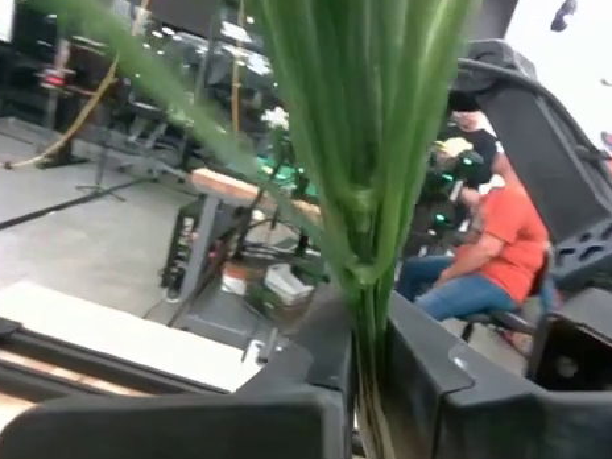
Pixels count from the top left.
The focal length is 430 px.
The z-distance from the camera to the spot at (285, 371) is 6.5cm.
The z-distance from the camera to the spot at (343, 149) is 7.6cm.
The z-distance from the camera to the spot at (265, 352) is 55.2cm.
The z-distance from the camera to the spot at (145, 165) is 392.4cm.
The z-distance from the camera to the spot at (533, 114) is 26.9cm.
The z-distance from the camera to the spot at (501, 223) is 180.9cm.
